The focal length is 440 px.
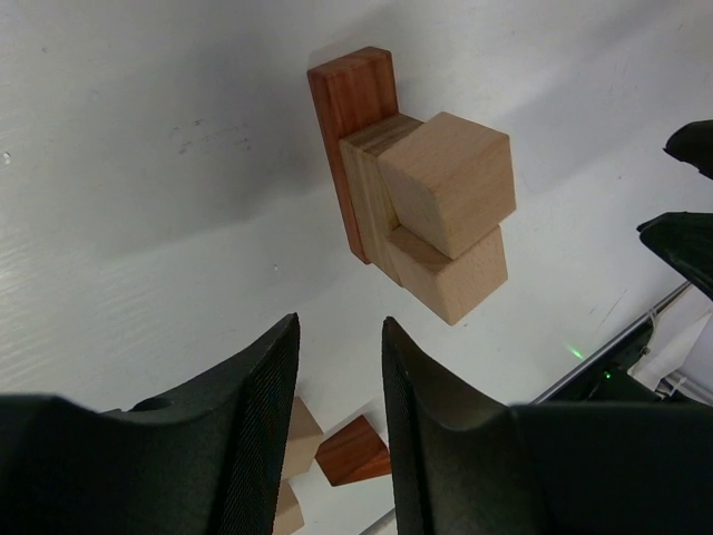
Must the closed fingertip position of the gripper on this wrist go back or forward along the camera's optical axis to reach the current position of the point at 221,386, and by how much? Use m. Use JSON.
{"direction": "back", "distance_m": 0.064}

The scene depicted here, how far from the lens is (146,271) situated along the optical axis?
0.546 feet

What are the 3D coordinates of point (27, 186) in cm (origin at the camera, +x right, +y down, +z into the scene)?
(-10.1, -2.6, 13.3)

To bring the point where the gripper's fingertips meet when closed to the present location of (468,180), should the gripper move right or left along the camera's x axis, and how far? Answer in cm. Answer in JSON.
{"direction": "right", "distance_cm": 3.9}

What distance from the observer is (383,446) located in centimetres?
28.0

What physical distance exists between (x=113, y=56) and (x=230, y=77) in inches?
1.39

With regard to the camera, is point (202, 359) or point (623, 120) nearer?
point (202, 359)

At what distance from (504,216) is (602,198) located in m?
0.232

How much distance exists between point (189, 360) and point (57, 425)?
172 mm

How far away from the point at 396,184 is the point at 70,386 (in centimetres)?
15.1

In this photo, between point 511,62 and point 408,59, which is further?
point 511,62

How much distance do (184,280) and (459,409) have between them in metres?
0.138

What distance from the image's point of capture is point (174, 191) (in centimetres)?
15.7

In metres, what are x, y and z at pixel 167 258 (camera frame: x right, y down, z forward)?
(-0.073, -0.005, 0.168)

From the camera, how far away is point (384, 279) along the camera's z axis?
0.242 m

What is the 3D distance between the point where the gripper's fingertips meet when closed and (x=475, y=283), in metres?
0.050

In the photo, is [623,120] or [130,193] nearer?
[130,193]

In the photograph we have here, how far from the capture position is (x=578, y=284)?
383 mm

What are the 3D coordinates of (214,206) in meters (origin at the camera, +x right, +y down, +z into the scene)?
(-0.054, -0.025, 0.168)

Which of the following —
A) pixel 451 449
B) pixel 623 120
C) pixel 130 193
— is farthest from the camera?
pixel 623 120

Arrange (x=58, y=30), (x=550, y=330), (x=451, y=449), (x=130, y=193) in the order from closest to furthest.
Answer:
(x=451, y=449) < (x=58, y=30) < (x=130, y=193) < (x=550, y=330)

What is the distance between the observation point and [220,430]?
0.067 m

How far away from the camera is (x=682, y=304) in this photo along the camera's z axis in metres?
0.578

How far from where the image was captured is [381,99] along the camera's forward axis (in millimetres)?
167

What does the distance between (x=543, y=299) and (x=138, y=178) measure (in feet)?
1.038

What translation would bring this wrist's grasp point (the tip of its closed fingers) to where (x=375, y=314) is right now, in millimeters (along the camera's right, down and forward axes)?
(18, 8, 104)

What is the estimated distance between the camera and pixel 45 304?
0.501ft
